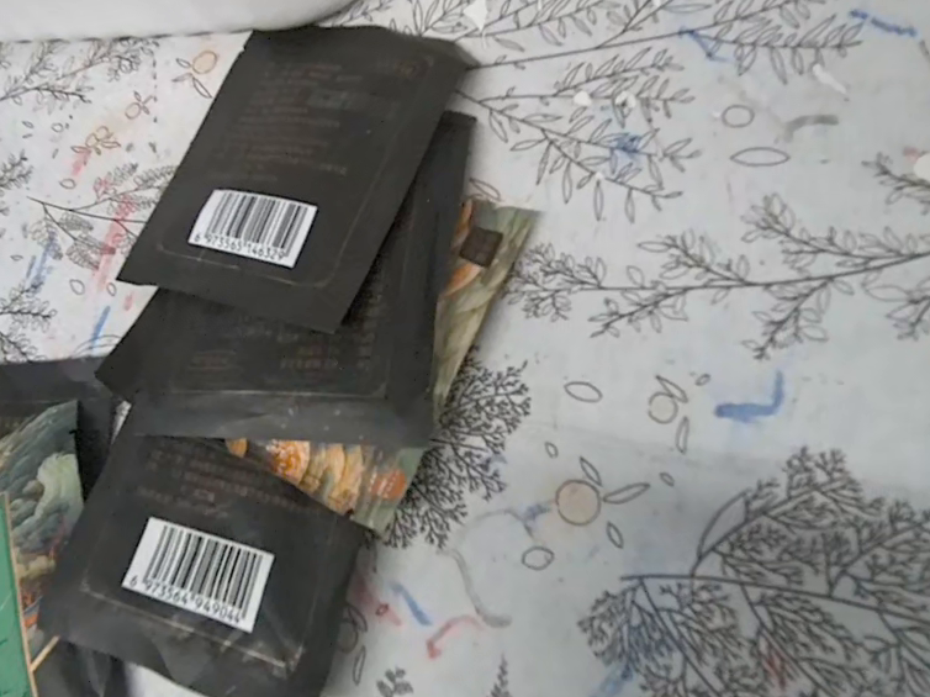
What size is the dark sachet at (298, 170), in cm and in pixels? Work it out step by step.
Real size ≈ 8.4 cm
Edge pixels: (226, 305), (376, 27)
Apparent size = sqrt((376 - 226)^2 + (305 - 27)^2) = 316 px
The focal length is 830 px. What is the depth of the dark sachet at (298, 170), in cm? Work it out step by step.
Distance = focal length * real size / apparent size = 830 * 8.4 / 316 = 22.1 cm
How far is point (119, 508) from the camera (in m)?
0.21
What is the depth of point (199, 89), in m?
0.26
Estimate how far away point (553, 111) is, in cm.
21.1
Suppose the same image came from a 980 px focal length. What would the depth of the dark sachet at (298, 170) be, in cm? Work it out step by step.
Distance = focal length * real size / apparent size = 980 * 8.4 / 316 = 26.1 cm
